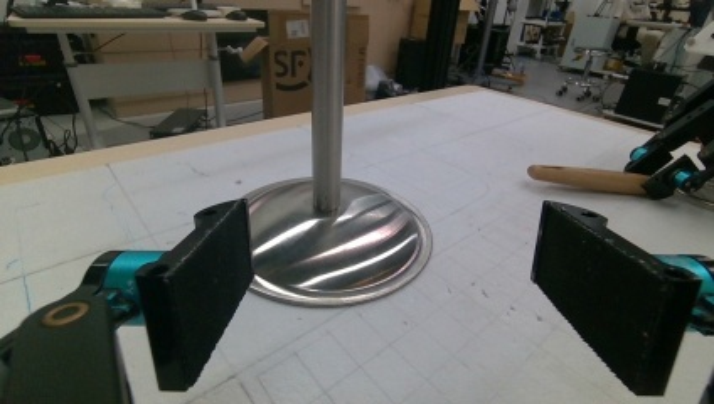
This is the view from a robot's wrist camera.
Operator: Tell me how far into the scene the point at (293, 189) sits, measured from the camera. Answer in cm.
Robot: 28.6
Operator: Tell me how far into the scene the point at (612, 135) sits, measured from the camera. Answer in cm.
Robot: 49.4
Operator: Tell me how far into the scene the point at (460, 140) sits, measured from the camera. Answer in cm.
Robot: 43.3
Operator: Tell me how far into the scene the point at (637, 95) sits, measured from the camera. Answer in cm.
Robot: 267.7
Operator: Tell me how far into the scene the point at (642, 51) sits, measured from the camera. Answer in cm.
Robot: 434.8
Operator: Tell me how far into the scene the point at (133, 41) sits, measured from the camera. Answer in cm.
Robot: 194.2
